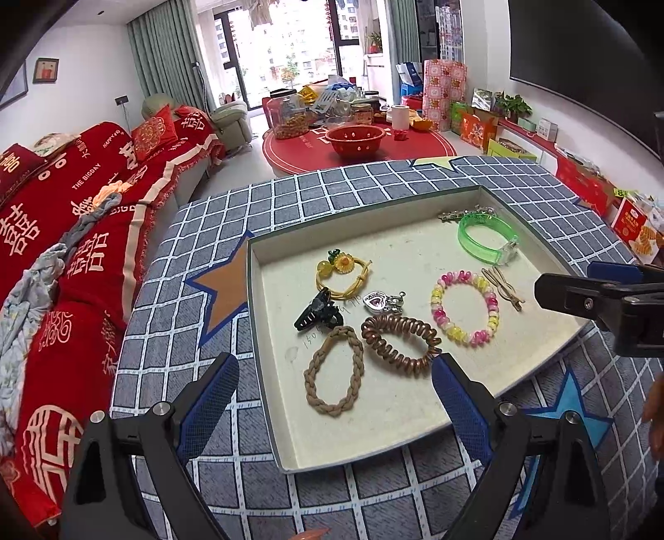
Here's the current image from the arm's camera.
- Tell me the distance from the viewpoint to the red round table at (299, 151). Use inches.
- 31.6 inches.
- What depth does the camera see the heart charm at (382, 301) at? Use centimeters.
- Roughly 20.9 centimeters from the viewpoint.
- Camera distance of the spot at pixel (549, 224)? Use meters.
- 0.261 meters, roughly.
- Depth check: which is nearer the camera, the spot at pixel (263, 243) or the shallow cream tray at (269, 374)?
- The shallow cream tray at (269, 374), it seems.
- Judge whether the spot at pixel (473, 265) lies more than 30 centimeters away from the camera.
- no
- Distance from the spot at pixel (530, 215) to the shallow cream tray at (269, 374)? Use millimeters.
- It's about 379 millimeters.
